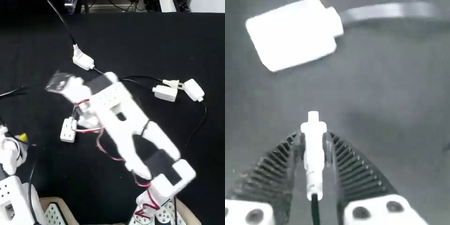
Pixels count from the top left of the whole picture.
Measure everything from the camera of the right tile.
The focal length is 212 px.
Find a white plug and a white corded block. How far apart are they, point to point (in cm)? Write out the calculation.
White plug: pixel (313, 157), depth ≈ 12.1 cm
White corded block: pixel (292, 40), depth ≈ 14.1 cm
Difference in the image plane ≈ 7.5 cm
Depth difference = 14.1 − 12.1 = 2.0 cm
Total distance = √(difference in the image plane² + depth difference²) = √(7.5² + 2.0²) = 7.8 cm
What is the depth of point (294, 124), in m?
0.185
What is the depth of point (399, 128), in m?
0.185
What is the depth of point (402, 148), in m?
0.193
